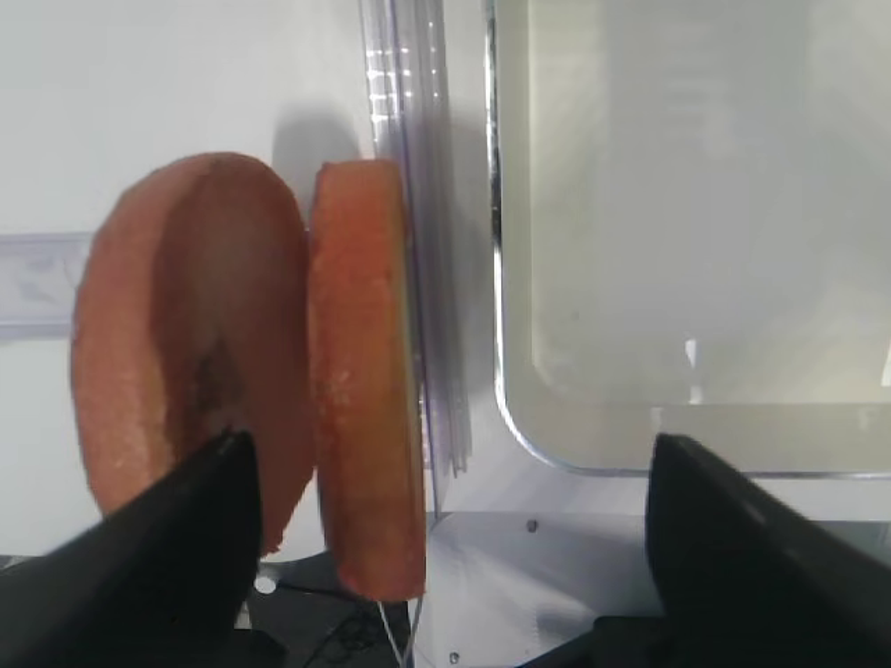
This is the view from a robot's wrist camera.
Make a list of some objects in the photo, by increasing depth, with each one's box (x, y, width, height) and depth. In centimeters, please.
- reddish brown curved object: [308, 161, 117, 440]; 11.4 cm
- reddish brown curved object: [72, 153, 243, 399]; 12.6 cm
- clear plastic strip: [362, 0, 109, 508]; 18.5 cm
- clear plastic tray: [490, 0, 401, 476]; 19.2 cm
- clear plastic tray: [0, 0, 469, 554]; 19.7 cm
- clear plastic strip: [0, 234, 92, 107]; 22.0 cm

